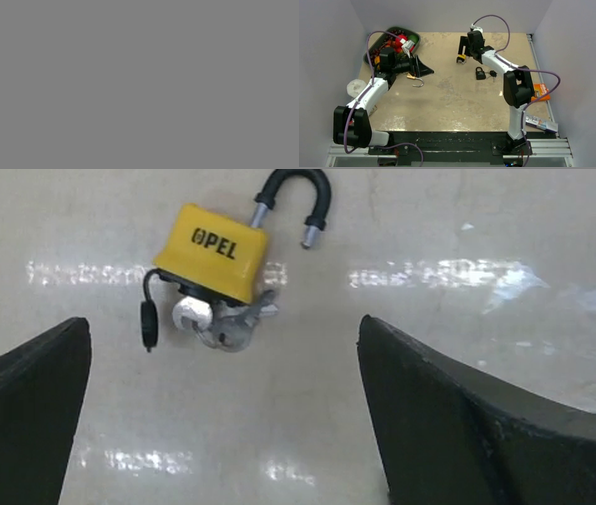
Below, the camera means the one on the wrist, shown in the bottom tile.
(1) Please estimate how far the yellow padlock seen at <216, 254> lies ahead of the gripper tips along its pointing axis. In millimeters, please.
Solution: 67 millimeters
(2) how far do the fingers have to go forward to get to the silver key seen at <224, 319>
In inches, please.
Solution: 2.2 inches
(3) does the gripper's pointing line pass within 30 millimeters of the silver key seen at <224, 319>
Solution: no
